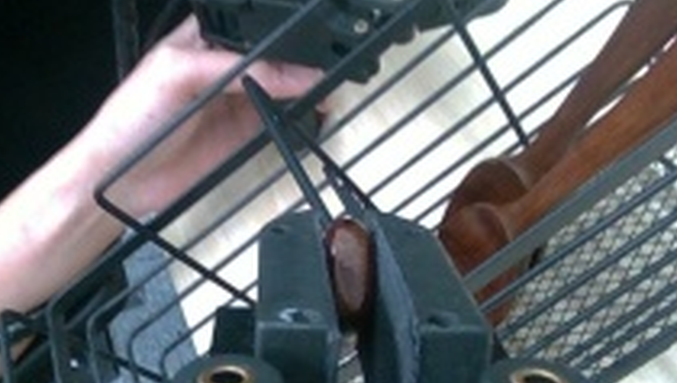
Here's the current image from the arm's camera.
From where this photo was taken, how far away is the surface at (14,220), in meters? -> 0.321 m.
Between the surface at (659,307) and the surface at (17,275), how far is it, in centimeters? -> Somewhere around 27.2 cm.
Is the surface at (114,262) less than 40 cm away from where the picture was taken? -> yep
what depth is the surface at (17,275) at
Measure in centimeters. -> Around 32.0 cm.
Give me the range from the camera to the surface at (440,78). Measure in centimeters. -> Roughly 35.6 cm from the viewpoint.
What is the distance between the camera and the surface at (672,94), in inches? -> The camera is 6.1 in from the surface at (672,94).
